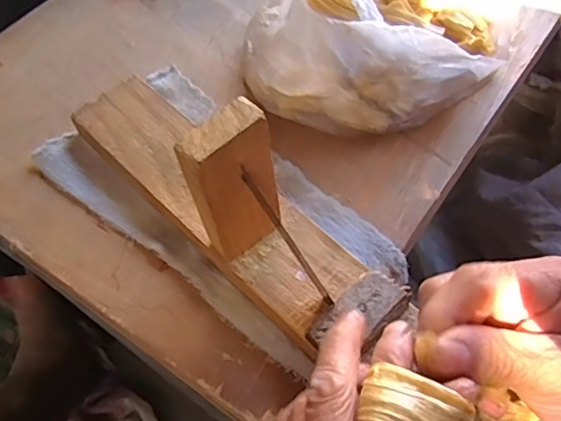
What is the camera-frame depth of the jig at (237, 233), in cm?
31.7
